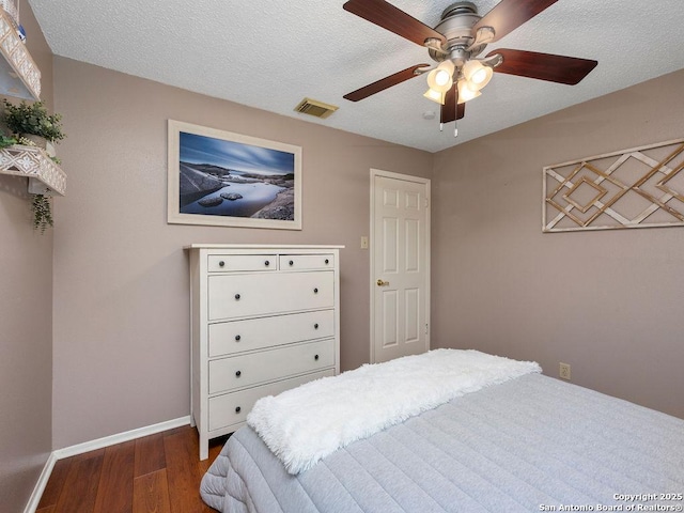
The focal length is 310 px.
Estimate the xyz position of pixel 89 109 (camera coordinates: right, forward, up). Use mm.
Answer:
(-1571, 1954, 913)

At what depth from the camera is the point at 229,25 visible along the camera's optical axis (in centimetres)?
163

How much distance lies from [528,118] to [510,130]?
198mm

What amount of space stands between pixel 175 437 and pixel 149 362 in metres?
0.53

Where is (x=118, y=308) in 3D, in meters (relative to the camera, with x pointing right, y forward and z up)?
(-1.45, 2.04, -0.34)

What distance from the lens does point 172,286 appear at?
7.23 ft

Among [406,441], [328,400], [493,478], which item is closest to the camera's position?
[493,478]

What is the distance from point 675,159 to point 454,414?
2284 millimetres

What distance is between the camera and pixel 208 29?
1663 mm

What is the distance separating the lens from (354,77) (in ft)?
6.89

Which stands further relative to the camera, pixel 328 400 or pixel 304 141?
pixel 304 141

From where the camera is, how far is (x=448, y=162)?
3.49 meters

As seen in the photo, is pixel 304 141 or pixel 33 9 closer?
pixel 33 9

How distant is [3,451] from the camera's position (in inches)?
47.1

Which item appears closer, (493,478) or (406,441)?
(493,478)

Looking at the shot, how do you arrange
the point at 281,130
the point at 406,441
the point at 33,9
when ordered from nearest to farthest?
the point at 406,441 < the point at 33,9 < the point at 281,130

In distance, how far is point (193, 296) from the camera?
2.11 meters

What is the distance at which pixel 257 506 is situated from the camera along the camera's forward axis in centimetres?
97

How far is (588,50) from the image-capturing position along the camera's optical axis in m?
1.83

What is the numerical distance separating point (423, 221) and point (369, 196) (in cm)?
80

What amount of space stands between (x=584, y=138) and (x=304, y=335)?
8.62 ft

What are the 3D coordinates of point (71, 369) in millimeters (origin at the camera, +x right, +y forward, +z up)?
(-1647, 1911, -685)

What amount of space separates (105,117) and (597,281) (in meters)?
3.63
